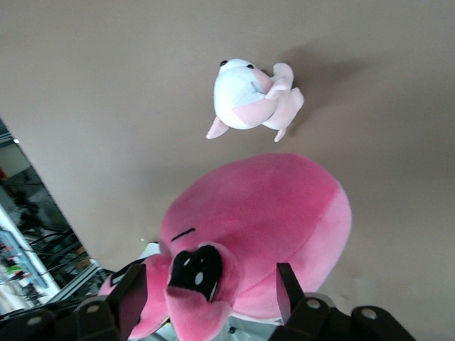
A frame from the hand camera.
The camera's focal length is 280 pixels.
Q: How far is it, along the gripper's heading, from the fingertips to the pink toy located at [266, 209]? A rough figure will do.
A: 0.02 metres
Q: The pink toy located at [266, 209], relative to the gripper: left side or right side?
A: right
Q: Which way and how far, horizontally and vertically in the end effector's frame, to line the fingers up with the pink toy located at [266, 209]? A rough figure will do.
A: 0.04 metres to the right, 0.03 metres up
